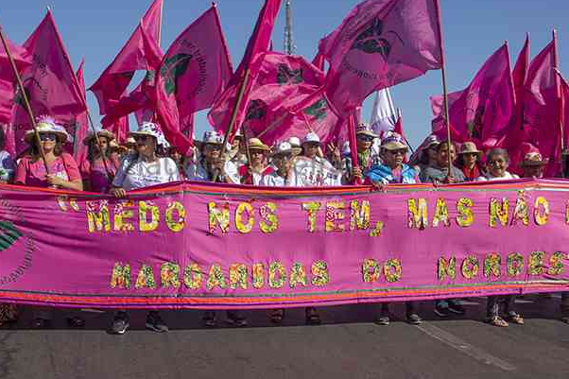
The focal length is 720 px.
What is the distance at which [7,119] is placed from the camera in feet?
32.6

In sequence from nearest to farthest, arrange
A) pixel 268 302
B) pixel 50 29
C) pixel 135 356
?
1. pixel 135 356
2. pixel 268 302
3. pixel 50 29

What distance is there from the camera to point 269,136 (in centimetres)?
1164

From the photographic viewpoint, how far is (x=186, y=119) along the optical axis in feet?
29.0

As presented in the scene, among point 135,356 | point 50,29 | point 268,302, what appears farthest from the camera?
point 50,29

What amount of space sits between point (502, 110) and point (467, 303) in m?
3.83

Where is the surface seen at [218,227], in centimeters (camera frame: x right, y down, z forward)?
(-64, 37, 691)

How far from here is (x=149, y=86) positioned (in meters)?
9.94

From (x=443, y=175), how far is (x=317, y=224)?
200 cm

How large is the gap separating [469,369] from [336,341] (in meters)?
1.28

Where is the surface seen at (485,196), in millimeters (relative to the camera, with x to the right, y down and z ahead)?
(2083, 68, 7529)

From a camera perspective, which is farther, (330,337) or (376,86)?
(376,86)

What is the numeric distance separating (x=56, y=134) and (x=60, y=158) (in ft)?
0.80

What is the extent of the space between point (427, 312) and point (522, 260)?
1172 mm

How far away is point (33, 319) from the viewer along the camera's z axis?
711 cm

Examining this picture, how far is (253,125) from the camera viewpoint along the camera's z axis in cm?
1180

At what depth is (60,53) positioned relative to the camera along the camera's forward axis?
9.36 metres

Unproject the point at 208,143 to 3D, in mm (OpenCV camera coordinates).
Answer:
(-847, -514, 7909)

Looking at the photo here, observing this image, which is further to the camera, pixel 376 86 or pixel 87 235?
pixel 376 86

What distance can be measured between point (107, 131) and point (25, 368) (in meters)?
5.66

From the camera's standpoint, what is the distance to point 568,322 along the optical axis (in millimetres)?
7610

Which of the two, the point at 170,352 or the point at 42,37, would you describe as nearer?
the point at 170,352

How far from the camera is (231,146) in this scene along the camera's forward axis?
8.90 m
